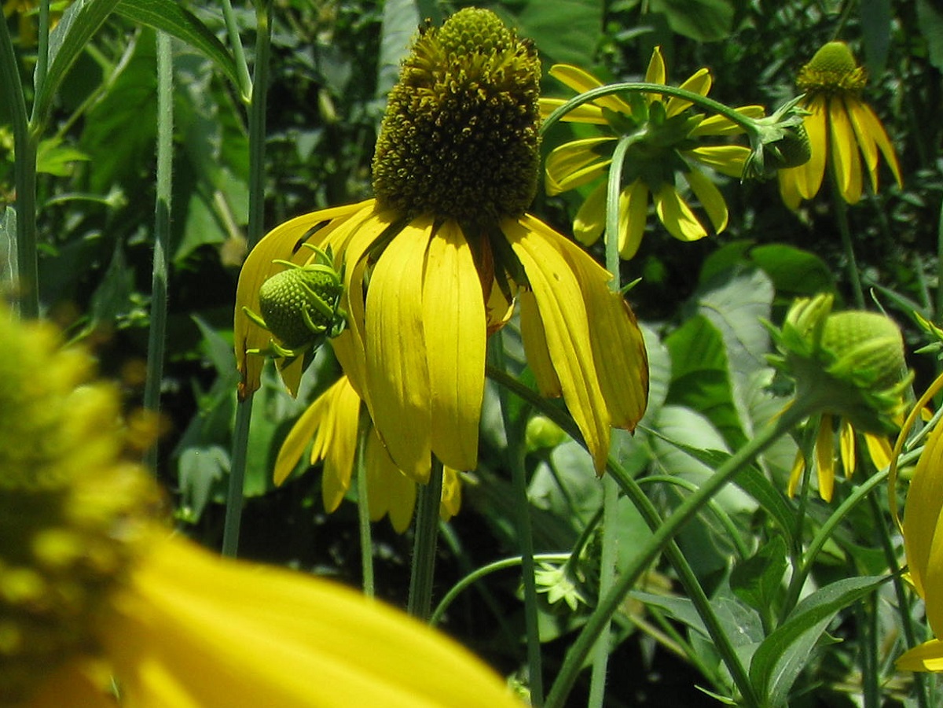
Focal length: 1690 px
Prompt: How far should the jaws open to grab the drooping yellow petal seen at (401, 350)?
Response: Roughly 0.8 cm

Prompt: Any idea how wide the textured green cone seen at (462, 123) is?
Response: Roughly 2.5 cm

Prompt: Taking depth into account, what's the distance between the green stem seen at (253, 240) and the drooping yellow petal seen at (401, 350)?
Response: Roughly 4.2 cm

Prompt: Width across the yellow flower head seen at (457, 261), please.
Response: Roughly 5.3 cm

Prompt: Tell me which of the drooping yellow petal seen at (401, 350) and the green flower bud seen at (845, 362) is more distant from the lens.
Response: The drooping yellow petal

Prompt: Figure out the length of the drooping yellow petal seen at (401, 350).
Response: Roughly 3.3 cm

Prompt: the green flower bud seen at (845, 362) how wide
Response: Roughly 1.8 cm

